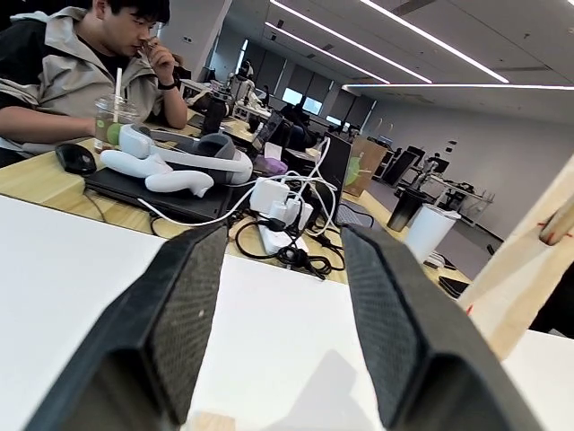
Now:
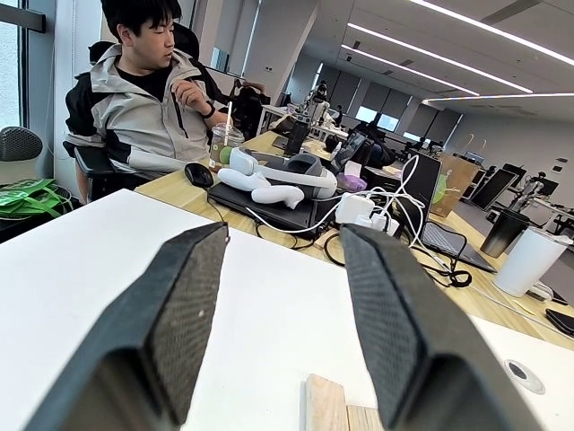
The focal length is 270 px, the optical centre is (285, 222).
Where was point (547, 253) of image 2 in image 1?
[440, 227]
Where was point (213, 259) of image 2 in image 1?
on the gripper
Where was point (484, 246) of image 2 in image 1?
[390, 222]
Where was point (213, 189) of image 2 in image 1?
[94, 177]
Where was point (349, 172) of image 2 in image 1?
[269, 155]
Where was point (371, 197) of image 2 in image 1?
[286, 182]
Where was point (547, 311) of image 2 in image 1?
[440, 278]
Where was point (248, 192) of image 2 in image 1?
[141, 179]
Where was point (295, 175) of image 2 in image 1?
[202, 158]
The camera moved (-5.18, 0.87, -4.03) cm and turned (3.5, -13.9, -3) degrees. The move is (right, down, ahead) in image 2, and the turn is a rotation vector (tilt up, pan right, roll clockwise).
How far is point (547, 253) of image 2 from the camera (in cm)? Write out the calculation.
In image 1: (440, 227)
Lens distortion: small
Corrected for the turn = (440, 227) rotated by (-3.5, 13.9, 3) degrees = (543, 258)
Disparity in y = 258 − 253 = 5 px, too small to triangulate
Estimated depth ≈ 64.8 cm
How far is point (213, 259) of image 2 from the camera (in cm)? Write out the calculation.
In image 1: it moves with the camera, so can't triangulate
Estimated depth ≈ 8.6 cm
